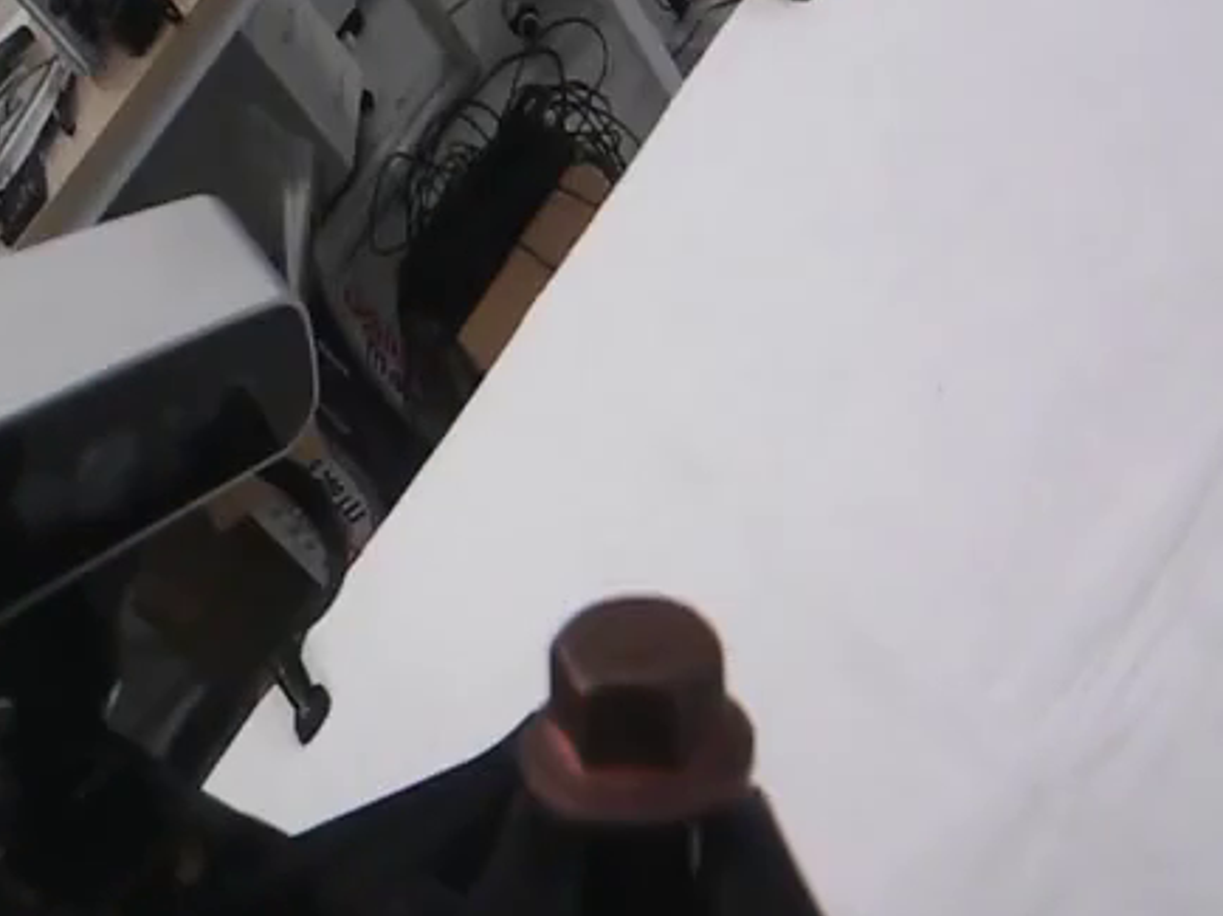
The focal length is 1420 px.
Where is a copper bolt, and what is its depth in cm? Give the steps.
Location: (638, 737)
Edge pixels: (636, 598), (636, 821)
Span in pixels = 821 - 598 = 223 px
True span ≈ 1.7 cm
Depth = focal length * true span / span in pixels = 1420 * 1.7 / 223 = 10.8 cm
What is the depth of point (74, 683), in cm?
18.2
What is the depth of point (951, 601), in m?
0.46
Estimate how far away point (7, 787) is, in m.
0.18
